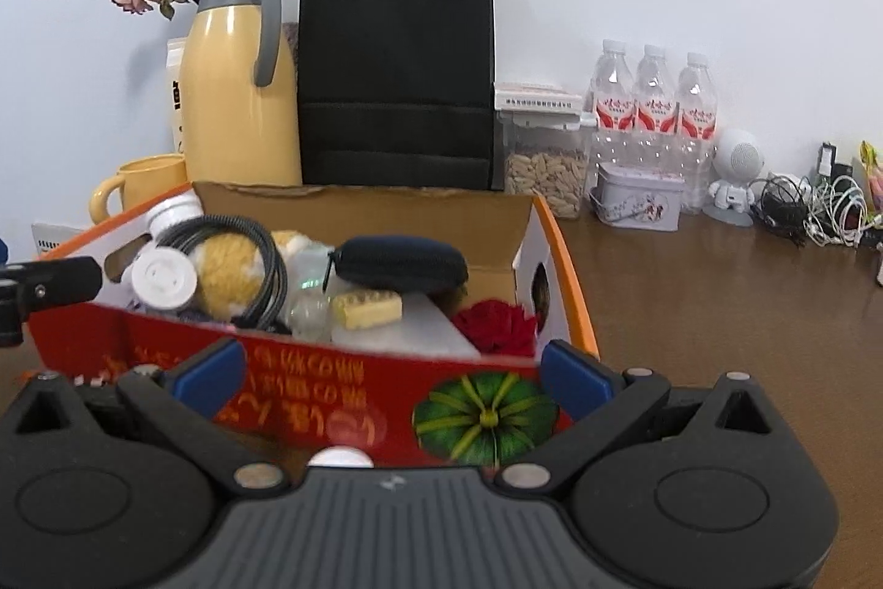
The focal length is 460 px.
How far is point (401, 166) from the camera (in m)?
0.56
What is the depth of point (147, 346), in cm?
19.2
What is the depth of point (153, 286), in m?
0.23
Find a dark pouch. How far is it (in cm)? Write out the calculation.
Pixel: (402, 261)
Endpoints: (330, 254), (468, 274)
Size in the image = sqrt((468 - 330)**2 + (274 - 254)**2) = 139 px
Real size ~ 7.3 cm
Depth = focal length * real size / size in the image = 460 * 7.3 / 139 = 24.2 cm
